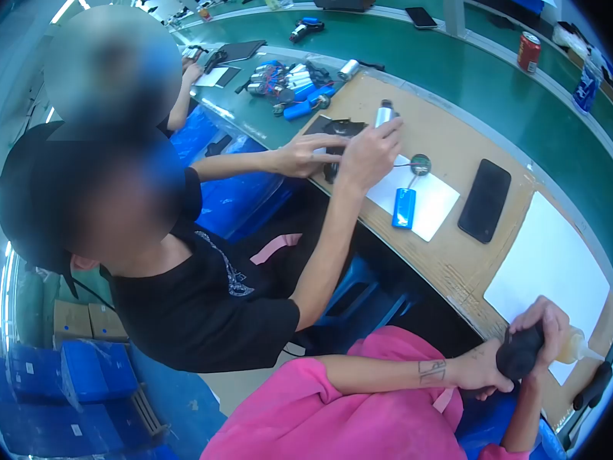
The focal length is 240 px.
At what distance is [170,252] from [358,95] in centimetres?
50.5

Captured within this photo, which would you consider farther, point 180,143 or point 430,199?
point 180,143

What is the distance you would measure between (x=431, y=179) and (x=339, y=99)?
284 millimetres

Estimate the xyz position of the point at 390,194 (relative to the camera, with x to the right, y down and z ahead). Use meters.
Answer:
(0.148, -0.062, 0.392)

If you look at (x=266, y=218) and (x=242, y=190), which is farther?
(x=266, y=218)

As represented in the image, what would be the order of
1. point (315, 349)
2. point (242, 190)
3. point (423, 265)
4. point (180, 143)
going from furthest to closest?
point (315, 349)
point (180, 143)
point (242, 190)
point (423, 265)

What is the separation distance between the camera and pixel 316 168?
0.462 meters

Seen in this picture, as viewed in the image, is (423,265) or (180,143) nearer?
(423,265)

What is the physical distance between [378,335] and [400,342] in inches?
2.15

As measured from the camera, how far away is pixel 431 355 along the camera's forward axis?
37.1 cm

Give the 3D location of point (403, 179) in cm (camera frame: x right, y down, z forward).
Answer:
(17.3, -8.8, 38.6)

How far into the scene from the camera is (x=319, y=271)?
367 mm

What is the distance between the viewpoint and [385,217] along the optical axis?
390 mm

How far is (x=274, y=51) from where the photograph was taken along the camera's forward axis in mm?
667

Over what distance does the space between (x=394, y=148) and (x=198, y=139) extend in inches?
33.63

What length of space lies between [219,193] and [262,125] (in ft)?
0.826

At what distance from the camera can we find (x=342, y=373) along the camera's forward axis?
291mm

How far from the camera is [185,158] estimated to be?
2.948 feet

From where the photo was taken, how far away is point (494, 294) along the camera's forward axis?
281 millimetres

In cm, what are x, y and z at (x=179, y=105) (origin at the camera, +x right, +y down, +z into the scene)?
(-49.4, -49.7, 74.1)

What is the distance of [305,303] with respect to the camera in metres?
0.375

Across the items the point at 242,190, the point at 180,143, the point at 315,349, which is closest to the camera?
the point at 242,190

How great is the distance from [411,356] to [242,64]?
3.452 ft
